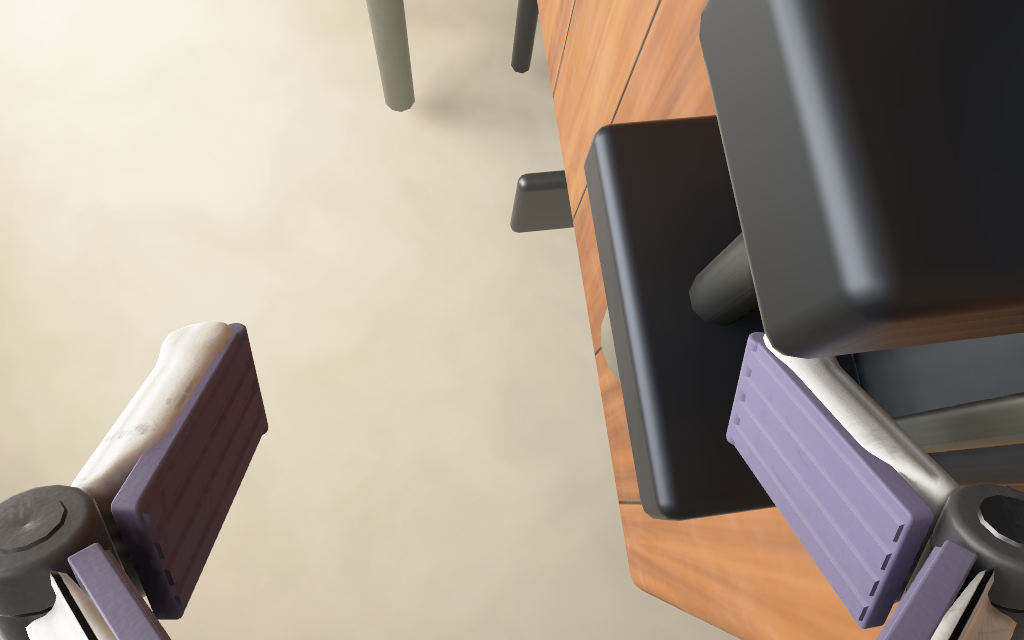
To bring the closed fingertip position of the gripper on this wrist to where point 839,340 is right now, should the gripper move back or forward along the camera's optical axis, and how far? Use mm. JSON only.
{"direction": "back", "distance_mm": 45}

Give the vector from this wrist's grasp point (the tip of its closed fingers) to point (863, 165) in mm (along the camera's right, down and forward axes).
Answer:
(41, -28, -53)

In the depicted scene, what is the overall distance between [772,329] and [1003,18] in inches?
1.86

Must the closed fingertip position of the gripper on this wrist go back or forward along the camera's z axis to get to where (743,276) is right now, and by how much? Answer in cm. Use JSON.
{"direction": "forward", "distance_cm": 2.1}

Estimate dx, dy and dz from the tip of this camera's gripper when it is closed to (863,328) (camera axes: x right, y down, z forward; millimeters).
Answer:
(42, -9, -51)

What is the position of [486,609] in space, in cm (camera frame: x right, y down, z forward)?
(-6.6, 75.4, 186.5)

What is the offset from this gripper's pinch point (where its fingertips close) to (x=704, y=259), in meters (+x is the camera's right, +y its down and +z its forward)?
(0.052, -0.027, 0.056)

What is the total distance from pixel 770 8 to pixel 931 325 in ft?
0.147

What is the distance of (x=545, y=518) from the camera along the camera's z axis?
193.2 cm

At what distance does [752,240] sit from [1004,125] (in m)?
0.033

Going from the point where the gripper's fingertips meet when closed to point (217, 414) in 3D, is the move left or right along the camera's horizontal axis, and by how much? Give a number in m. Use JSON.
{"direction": "left", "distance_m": 0.048}

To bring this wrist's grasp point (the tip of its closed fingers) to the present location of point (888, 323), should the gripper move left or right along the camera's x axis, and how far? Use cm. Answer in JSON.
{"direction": "right", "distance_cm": 4.4}

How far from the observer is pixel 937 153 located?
8.3cm

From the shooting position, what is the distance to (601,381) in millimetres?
580

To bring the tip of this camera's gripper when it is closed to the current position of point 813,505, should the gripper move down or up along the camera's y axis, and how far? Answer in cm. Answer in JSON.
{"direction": "down", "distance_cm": 1.9}

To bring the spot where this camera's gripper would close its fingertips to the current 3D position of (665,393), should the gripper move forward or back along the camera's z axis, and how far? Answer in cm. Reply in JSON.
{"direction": "forward", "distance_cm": 4.6}

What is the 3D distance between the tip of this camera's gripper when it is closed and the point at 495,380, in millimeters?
1886

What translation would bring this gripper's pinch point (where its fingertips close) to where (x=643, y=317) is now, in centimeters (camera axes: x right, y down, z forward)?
(3.4, -1.1, 5.1)

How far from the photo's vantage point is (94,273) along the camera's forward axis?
2.011 meters

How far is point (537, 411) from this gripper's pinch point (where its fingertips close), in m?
1.883
